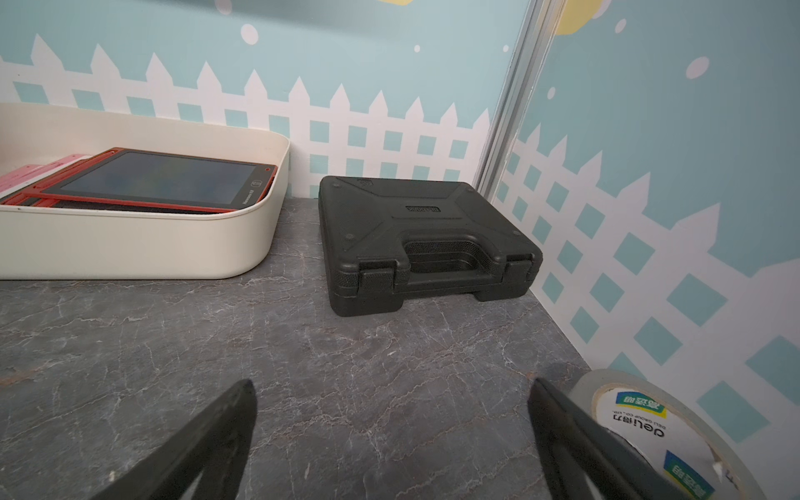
TCP proximity winner the tablet at x=131, y=178 vs the black hard case at x=415, y=238 = black hard case
vertical error from the gripper's centerline to the tape roll at x=654, y=422, wrist view (mm; count up as positive) = -114
lateral correction for the tape roll at x=654, y=422 = right
